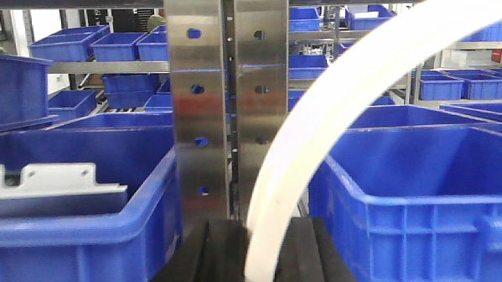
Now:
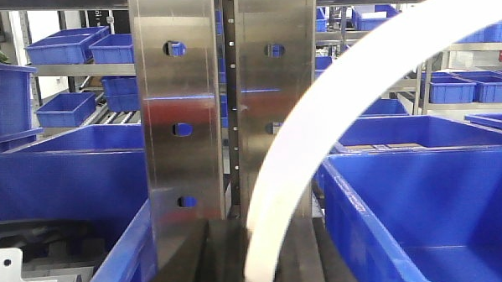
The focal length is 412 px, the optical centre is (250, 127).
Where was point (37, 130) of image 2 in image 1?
[53, 117]
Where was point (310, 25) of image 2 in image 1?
[286, 17]
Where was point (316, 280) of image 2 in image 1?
on the gripper
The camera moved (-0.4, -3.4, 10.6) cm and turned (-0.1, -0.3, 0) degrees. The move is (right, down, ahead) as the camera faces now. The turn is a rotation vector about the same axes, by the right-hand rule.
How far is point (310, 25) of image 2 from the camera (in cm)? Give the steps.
Match in image 1: (286, 17)
Lens distortion: small
Corrected for the turn = (286, 17) rotated by (0.1, 0.3, 0) degrees = (288, 16)
Parallax in x = 288 - 310 = -22 px
Pixels from centre = 288 - 250 = 38 px
Depth = (focal length * move right - pixels from centre * move ahead) / parallax = (412 * (-0.4) - 38 * 10.6) / (-22) = (-164.8 - 402.8) / (-22) = -567.6 / (-22) = 25.8 cm
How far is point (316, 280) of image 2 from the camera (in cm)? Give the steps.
Match in image 1: it moves with the camera, so can't triangulate
Estimated depth ≈ 8.5 cm
